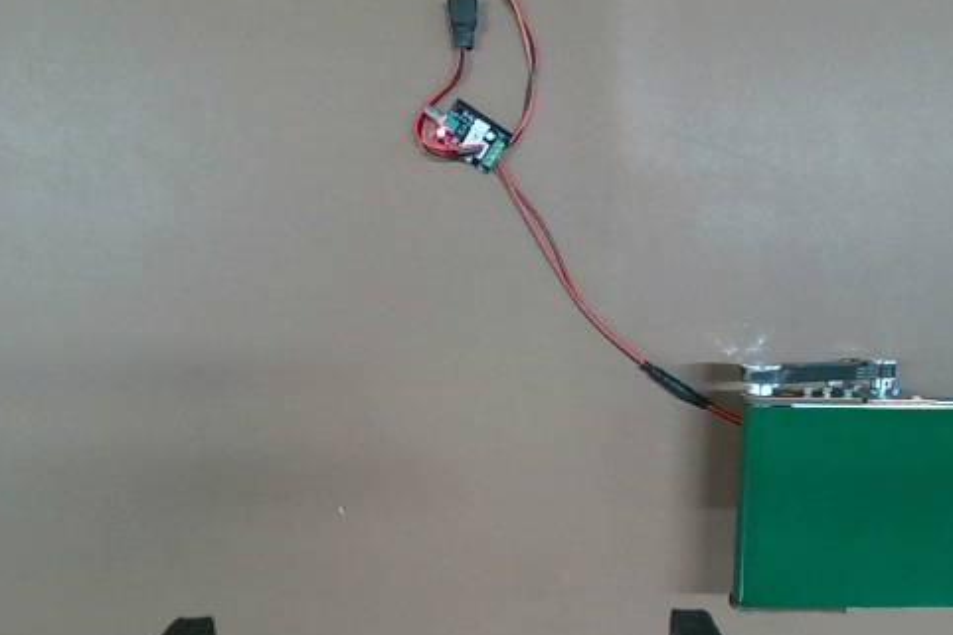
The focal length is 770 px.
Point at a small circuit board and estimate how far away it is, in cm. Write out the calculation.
Pixel: (471, 129)
Edge pixels: (445, 119), (499, 153)
Size in the image = √((499 - 445)² + (153 - 119)²) = 64 px
Physical size ≈ 4.7 cm
Depth = focal length × physical size / size in the image = 770 × 4.7 / 64 = 56.5 cm
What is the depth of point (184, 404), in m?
0.602
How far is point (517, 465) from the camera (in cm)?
60.9
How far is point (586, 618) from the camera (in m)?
0.625
